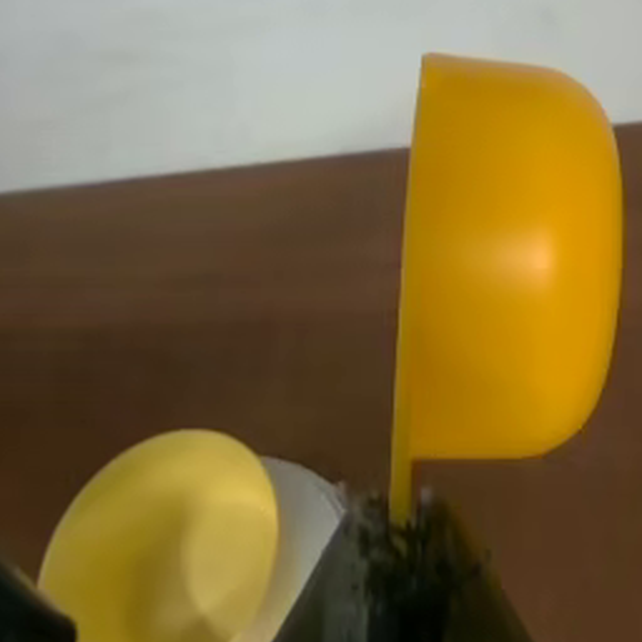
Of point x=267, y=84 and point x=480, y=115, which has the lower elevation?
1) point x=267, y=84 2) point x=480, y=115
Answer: 1
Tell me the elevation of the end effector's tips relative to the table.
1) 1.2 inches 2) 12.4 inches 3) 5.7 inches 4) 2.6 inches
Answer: 2
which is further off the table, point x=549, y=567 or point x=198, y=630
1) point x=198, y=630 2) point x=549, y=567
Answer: 1
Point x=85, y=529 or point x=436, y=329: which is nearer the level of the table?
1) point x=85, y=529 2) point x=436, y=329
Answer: 1
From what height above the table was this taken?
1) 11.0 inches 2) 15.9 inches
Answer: 2
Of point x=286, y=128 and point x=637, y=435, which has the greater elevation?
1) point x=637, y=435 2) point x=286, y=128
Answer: 2
